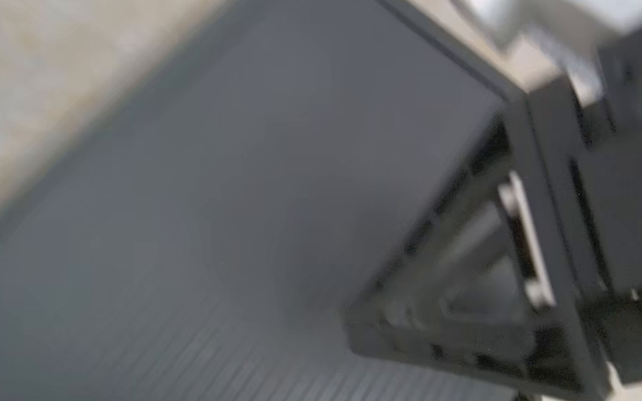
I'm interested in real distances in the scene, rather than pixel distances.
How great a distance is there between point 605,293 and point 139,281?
0.153m

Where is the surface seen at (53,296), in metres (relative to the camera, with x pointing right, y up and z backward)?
(-0.091, -0.033, -0.170)

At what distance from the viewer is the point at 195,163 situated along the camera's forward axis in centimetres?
19.9

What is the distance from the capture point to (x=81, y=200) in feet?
0.609

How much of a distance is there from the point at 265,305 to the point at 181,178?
59 mm

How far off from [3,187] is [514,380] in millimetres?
282

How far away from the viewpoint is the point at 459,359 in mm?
111

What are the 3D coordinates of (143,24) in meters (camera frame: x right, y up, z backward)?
(-0.111, 0.101, -0.337)

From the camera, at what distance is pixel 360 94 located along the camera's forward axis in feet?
0.746

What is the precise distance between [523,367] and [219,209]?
13.2cm

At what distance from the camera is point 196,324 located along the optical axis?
17.0cm

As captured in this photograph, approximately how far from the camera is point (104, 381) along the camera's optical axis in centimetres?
15.9

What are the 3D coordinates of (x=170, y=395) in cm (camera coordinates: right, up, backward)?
(-5.2, -6.4, -15.8)

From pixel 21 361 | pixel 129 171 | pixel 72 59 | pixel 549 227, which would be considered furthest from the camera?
pixel 72 59

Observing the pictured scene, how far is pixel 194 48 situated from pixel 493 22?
0.441 feet

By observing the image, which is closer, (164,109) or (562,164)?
(562,164)

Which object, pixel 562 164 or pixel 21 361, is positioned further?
pixel 21 361

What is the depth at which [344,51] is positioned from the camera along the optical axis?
9.30 inches

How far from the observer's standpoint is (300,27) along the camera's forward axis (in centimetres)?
23.8

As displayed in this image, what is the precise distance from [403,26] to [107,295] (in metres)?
0.181

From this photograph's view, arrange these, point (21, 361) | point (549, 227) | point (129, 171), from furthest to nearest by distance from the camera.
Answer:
point (129, 171) → point (21, 361) → point (549, 227)

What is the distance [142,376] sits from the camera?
16.0 centimetres
